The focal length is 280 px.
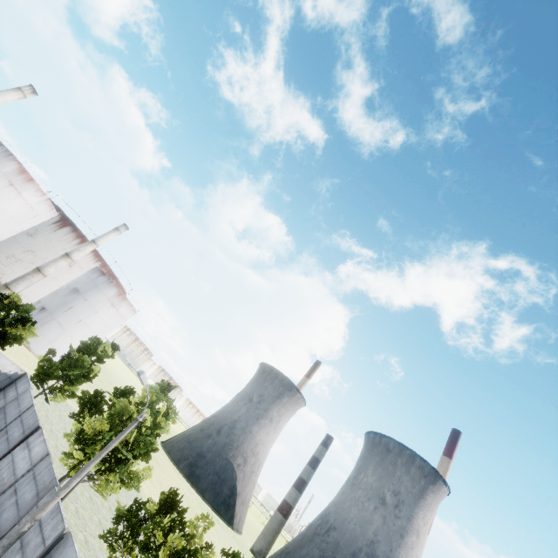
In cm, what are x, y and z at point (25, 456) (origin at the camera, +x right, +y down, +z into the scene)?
(-1576, 1104, 1736)

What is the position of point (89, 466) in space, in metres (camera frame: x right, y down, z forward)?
(-9.58, 9.50, 14.10)

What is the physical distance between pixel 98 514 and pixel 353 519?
65760 millimetres

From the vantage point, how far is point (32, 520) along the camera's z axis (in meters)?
12.7

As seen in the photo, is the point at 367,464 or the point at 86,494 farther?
the point at 367,464

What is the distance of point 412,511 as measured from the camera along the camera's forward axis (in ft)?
225

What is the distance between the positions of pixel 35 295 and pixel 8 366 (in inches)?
2664

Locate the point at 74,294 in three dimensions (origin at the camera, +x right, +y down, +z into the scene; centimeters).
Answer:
(-3914, 292, 5341)

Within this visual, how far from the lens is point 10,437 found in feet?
62.0

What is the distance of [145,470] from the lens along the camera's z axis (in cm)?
2014

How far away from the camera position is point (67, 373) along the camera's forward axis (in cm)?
2725

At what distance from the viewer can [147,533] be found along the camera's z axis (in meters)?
14.1

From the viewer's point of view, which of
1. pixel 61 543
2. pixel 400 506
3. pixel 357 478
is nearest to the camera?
pixel 61 543

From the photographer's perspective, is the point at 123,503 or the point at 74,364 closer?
the point at 74,364

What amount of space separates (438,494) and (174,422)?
84678 mm

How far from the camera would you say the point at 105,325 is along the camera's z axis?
2212 inches

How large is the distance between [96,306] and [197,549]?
51.1m

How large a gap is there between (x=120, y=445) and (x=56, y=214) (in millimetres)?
48809

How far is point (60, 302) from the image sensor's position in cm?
5206

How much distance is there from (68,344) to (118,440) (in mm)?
48294

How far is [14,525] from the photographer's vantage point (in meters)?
14.1

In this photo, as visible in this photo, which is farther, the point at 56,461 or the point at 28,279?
the point at 28,279

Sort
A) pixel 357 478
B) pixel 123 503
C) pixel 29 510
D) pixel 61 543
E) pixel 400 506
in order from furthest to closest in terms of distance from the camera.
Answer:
pixel 357 478 → pixel 400 506 → pixel 123 503 → pixel 29 510 → pixel 61 543
